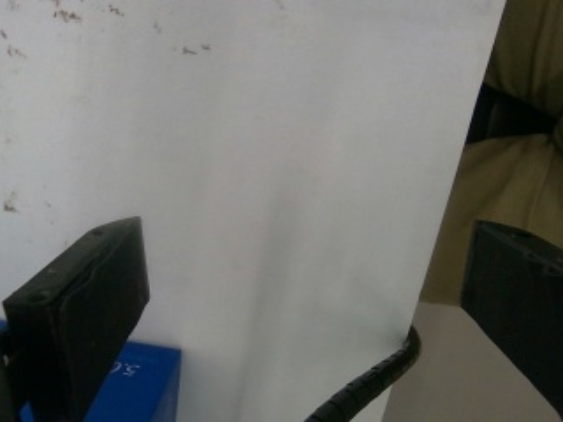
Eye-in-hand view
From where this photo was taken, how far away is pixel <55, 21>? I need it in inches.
8.1 inches

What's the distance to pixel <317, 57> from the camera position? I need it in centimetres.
21.1 centimetres

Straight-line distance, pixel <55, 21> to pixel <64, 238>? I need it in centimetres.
12.4 centimetres

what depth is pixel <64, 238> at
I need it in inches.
9.0 inches

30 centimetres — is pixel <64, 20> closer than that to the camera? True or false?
True

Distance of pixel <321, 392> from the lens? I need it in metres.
0.254 metres

